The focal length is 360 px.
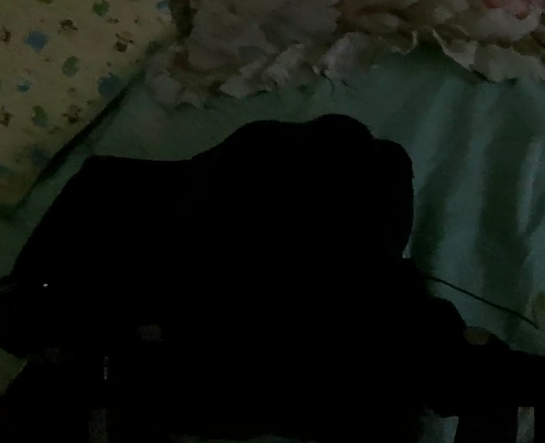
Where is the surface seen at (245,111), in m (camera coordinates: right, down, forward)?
(-0.025, -0.097, 0.309)

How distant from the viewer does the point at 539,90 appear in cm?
15.9

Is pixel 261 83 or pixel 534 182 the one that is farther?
pixel 261 83

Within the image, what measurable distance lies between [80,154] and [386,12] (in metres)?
0.42

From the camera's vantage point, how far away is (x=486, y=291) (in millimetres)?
134

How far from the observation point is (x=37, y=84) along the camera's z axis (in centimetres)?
36.8

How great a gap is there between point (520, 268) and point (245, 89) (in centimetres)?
28.2

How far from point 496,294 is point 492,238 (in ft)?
0.09

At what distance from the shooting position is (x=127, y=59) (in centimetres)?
40.9

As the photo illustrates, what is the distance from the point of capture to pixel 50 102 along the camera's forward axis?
381 mm

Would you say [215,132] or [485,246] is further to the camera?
[215,132]

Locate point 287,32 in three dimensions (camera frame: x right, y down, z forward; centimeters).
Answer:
(1.1, -17.1, 29.5)

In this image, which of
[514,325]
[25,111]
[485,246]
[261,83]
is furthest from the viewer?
[25,111]

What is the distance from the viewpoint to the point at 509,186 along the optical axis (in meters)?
0.15

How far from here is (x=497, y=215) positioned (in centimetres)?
14.6

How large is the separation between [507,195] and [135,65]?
0.45m

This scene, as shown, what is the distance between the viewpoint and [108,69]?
1.323ft

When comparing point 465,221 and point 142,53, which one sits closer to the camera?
point 465,221

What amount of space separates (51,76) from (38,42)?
0.180 feet

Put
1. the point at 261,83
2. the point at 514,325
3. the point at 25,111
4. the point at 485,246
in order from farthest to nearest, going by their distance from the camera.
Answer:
the point at 25,111 → the point at 261,83 → the point at 485,246 → the point at 514,325

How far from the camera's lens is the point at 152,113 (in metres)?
0.40

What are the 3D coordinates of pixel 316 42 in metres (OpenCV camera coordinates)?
(0.036, -0.155, 0.284)

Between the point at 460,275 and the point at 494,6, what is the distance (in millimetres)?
190
